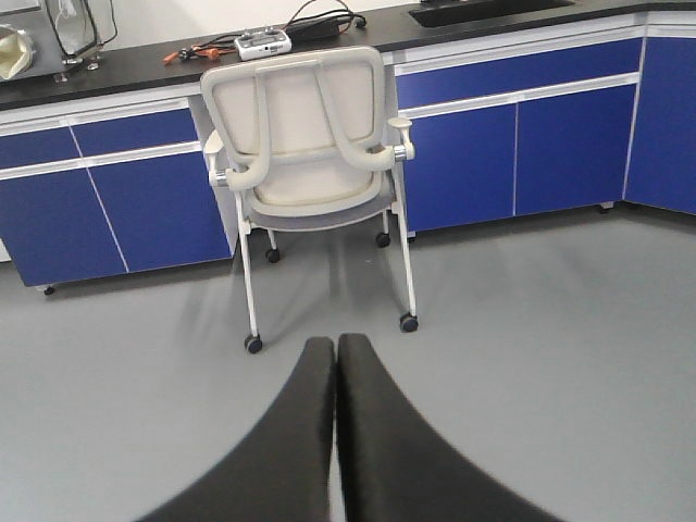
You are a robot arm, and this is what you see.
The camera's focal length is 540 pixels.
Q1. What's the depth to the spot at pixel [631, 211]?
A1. 6.5 ft

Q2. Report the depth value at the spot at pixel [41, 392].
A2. 5.2 ft

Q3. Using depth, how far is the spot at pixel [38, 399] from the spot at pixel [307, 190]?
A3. 3.3 ft

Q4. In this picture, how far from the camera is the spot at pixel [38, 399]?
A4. 5.1 ft

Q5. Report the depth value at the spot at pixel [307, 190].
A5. 4.6 ft

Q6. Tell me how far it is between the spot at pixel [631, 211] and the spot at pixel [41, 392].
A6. 6.8 ft

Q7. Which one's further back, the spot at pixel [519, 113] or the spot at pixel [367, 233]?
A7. the spot at pixel [367, 233]

